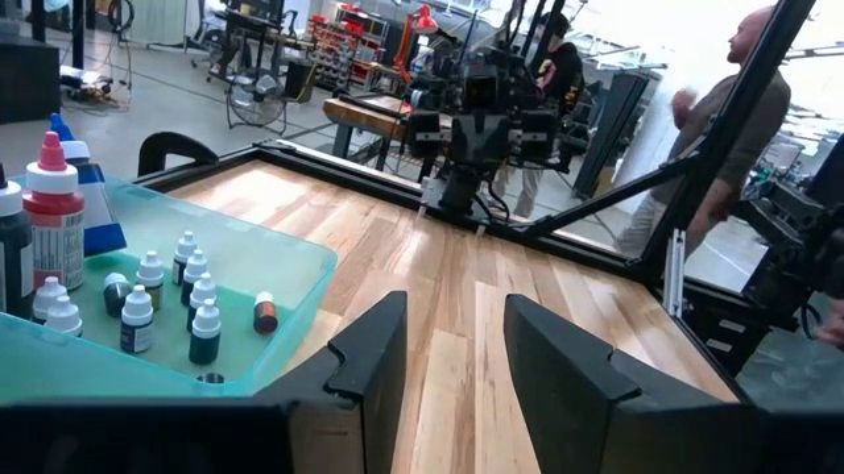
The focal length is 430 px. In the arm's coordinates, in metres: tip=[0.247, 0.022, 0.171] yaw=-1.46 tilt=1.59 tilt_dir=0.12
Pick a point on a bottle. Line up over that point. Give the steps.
Bottle: pixel (54, 202)
Where the gripper would land: below the picture
Error right in the picture ≈ -0.257 m
Error up in the picture ≈ 0.192 m
Picture right, in the arm's axes = (cos(yaw), sin(yaw)) = (cos(-1.46), sin(-1.46)) = (0.111, -0.994)
Picture up, in the arm's axes = (-sin(yaw), cos(yaw)) = (0.994, 0.111)
Move = error right · picture right + error up · picture up = -0.257 · (0.111, -0.994) + 0.192 · (0.994, 0.111) = (0.162, 0.277) m
Target = tip + move = (0.247, 0.022) + (0.162, 0.277) = (0.409, 0.299) m
Distance to move = √(0.162² + 0.277²) = 0.321 m
Lined up to begin with (within 0.02 m)? 0.321 ≥ 0.02, so no
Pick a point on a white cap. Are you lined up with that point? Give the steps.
White cap: pixel (139, 300)
Where the gripper would land: below the picture
Error right in the picture ≈ -0.177 m
Error up in the picture ≈ 0.164 m
Picture right, in the arm's axes = (cos(yaw), sin(yaw)) = (cos(-1.46), sin(-1.46)) = (0.111, -0.994)
Picture up, in the arm's axes = (-sin(yaw), cos(yaw)) = (0.994, 0.111)
Move = error right · picture right + error up · picture up = -0.177 · (0.111, -0.994) + 0.164 · (0.994, 0.111) = (0.143, 0.194) m
Target = tip + move = (0.247, 0.022) + (0.143, 0.194) = (0.390, 0.216) m
Distance to move = √(0.143² + 0.194²) = 0.241 m
Lined up (within 0.02 m)? 0.241 ≥ 0.02, so no
